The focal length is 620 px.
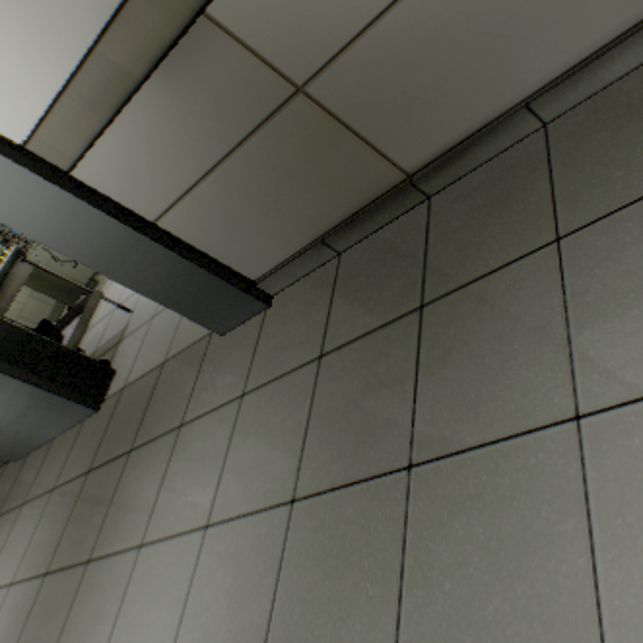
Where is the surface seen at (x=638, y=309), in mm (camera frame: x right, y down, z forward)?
(688, -27, 1286)

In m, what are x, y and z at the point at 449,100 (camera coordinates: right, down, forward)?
(0.40, -0.69, 1.83)

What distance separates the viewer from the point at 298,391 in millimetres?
2298

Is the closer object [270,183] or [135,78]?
[135,78]

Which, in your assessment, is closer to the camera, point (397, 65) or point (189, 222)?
point (397, 65)

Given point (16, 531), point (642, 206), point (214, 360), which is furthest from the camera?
point (16, 531)

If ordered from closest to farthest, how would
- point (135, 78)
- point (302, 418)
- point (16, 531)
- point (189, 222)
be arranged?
point (135, 78) < point (302, 418) < point (189, 222) < point (16, 531)

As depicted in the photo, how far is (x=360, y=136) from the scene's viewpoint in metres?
2.02

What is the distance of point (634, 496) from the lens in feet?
3.74

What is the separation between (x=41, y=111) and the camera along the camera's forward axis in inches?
86.0

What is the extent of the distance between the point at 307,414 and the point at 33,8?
1513 millimetres

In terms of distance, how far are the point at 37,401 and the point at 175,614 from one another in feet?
7.45

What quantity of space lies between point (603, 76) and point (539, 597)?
135 cm

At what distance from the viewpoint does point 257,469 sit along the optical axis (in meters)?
2.28

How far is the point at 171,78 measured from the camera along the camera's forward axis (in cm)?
196

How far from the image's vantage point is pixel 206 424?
278cm

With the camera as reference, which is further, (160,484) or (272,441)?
(160,484)

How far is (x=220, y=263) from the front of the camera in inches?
108

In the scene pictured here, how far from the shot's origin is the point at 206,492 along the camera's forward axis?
8.18 ft

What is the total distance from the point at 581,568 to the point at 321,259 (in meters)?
1.65

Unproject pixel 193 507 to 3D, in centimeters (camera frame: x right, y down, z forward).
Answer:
(-46, 67, 252)

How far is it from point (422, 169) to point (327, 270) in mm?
648

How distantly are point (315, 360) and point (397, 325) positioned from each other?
42 cm
